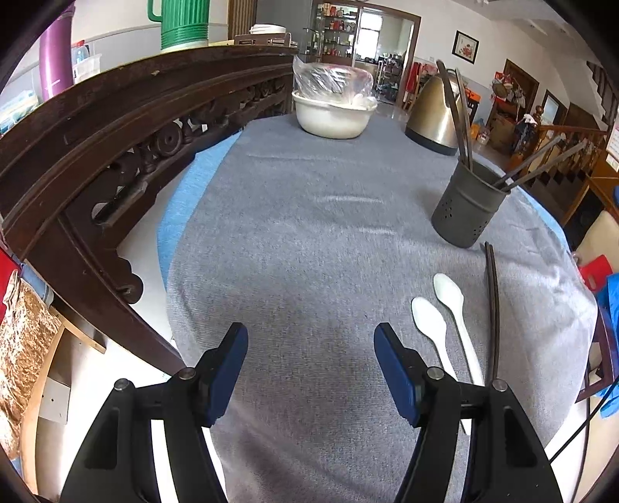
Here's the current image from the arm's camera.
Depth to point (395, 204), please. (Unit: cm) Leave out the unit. 31.2
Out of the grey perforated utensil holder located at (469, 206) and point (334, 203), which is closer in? grey perforated utensil holder located at (469, 206)
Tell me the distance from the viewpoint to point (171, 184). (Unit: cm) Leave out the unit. 32.3
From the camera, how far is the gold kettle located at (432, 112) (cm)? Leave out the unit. 43.0
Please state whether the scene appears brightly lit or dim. Brightly lit
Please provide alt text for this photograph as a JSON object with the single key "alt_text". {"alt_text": "A wide-angle view past two gripper fingers of a cloth-covered table with utensils, a bowl and a kettle in a home interior."}
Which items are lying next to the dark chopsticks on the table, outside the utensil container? Two white spoons are lying next to the dark chopsticks.
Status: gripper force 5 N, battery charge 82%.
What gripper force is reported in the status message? The reported gripper force is 5 N.
